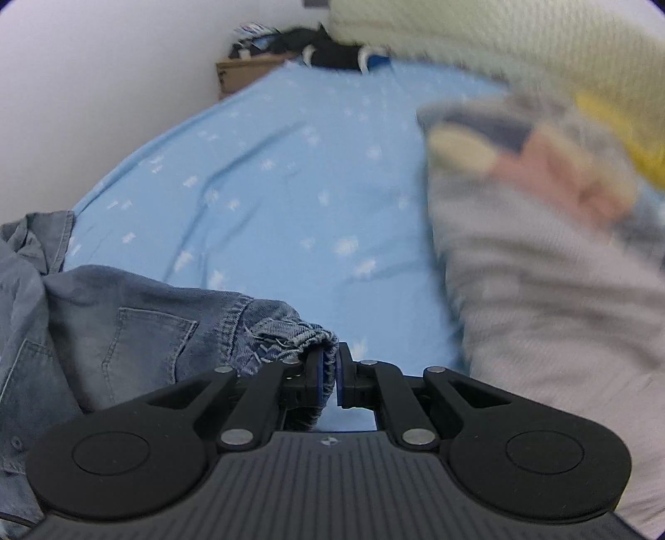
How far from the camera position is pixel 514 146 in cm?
36.7

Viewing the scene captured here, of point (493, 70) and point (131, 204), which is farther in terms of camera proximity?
point (493, 70)

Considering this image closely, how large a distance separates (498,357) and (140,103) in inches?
53.89

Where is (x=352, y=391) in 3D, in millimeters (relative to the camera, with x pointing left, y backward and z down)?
(-6, -92, 37)

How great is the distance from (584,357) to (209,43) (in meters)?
1.603

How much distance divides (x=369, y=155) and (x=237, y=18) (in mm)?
1270

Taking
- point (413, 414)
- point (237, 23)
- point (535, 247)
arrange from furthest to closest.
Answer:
point (237, 23), point (535, 247), point (413, 414)

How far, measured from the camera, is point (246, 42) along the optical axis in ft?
3.592

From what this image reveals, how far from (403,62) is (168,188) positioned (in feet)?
3.354

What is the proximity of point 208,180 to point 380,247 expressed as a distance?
35.9 centimetres

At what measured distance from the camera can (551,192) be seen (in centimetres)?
28.7

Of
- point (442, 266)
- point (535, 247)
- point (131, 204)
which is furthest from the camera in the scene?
point (131, 204)

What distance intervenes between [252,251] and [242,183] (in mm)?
175

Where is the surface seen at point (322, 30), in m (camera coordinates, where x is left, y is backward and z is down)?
(0.048, -1.090, -1.117)

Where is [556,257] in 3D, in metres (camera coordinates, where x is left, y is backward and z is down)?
(-0.200, -0.223, -0.015)

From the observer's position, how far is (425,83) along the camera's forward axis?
83.6 centimetres

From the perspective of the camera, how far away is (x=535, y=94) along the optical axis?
2.077ft

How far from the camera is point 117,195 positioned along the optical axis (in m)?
0.552

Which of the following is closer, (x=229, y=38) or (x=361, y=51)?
(x=361, y=51)

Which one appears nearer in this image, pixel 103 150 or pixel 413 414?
pixel 413 414

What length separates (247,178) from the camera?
20.69 inches

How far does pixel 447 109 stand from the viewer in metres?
0.468

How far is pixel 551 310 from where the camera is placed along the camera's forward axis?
205 mm
